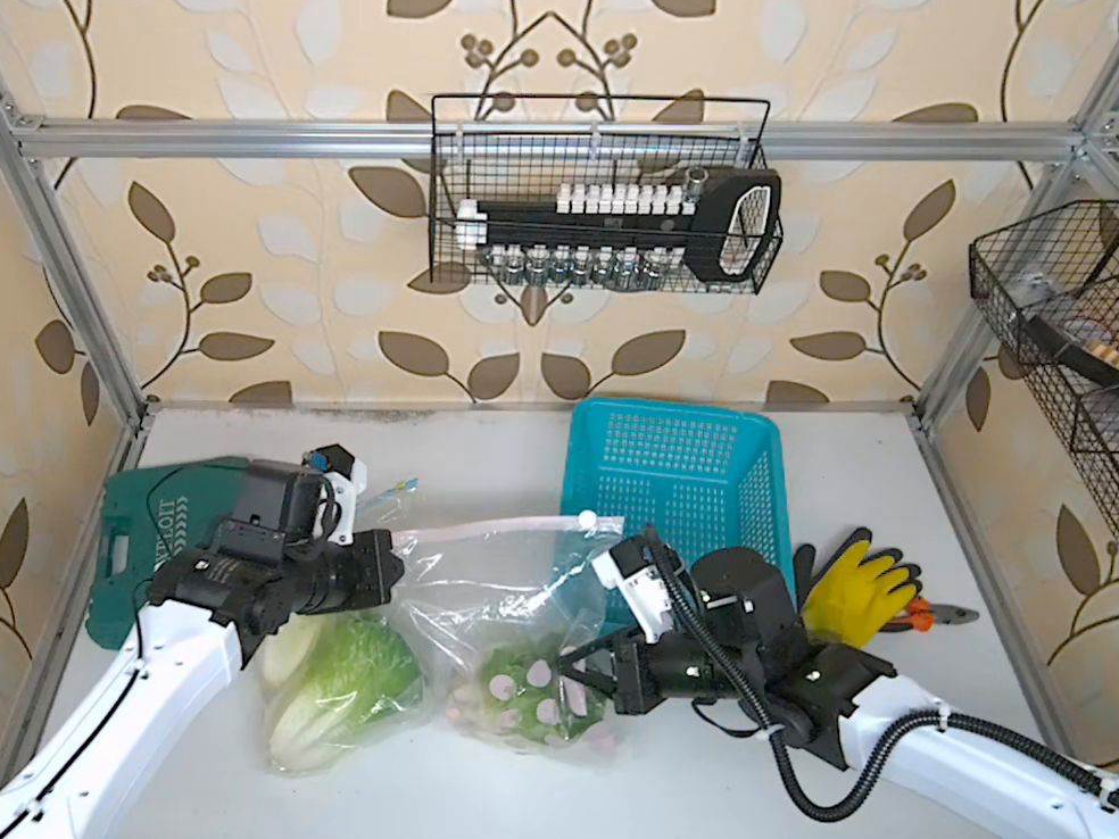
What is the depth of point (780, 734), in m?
0.60
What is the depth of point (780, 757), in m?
0.60
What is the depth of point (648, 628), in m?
0.72
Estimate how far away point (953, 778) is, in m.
0.52
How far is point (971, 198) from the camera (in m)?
1.00
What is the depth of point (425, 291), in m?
1.11
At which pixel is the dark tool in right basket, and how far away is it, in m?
(1041, 334), 0.773 m
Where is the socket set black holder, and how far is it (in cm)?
(722, 223), 84.9 cm
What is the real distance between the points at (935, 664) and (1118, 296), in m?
0.44
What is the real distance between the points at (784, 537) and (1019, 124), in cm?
52.6
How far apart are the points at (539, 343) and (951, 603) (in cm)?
62.0
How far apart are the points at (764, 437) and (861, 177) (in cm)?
32.1
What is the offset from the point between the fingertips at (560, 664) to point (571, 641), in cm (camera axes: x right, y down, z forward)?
1.0, -2.3, -1.0
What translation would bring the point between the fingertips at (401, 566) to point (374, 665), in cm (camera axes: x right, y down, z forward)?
-3.2, 10.5, 3.9
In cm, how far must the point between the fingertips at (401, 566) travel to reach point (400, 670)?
12.0
